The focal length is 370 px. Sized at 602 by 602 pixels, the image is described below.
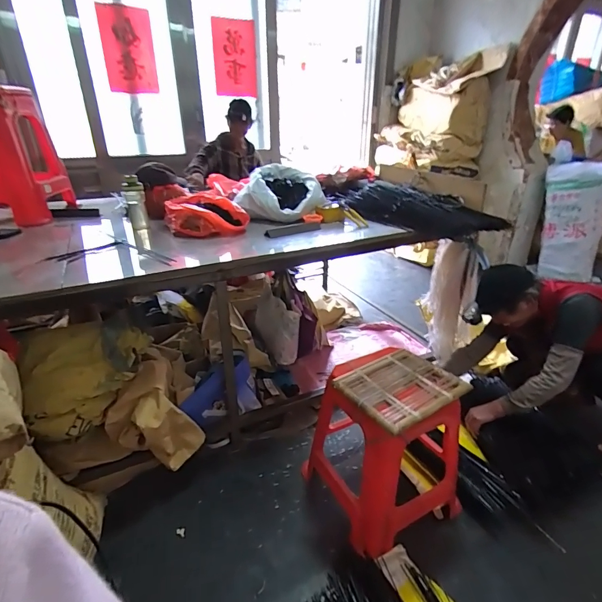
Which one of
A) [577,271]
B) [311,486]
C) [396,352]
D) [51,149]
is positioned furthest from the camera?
[577,271]

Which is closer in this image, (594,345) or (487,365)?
(594,345)

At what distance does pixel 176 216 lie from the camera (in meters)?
1.304

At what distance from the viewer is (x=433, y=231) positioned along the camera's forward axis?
133.8 centimetres

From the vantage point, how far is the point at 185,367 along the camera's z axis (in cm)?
139.2

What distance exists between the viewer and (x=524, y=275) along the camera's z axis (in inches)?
49.92

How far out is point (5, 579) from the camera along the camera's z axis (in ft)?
0.388

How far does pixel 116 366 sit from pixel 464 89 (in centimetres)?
256.0

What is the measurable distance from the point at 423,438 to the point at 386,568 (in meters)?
0.389

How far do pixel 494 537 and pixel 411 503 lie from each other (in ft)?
0.946

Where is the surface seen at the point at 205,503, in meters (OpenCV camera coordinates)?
(-0.303, 0.641, 1.174)

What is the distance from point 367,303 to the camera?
2305 millimetres

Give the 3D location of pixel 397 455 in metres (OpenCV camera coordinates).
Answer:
(0.251, 0.402, 0.969)

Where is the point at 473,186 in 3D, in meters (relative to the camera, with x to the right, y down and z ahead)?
(0.708, -0.471, 1.529)

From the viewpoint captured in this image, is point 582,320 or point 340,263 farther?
point 340,263

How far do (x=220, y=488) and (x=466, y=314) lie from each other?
3.389 feet

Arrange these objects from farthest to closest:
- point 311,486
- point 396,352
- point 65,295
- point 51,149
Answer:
point 51,149 → point 311,486 → point 396,352 → point 65,295

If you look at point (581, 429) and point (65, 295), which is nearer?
point (65, 295)

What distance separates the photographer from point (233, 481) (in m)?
1.249

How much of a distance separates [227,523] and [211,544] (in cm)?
6.6

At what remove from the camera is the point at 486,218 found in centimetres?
131.3

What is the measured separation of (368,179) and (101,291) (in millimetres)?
1373

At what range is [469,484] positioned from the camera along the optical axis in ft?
3.804
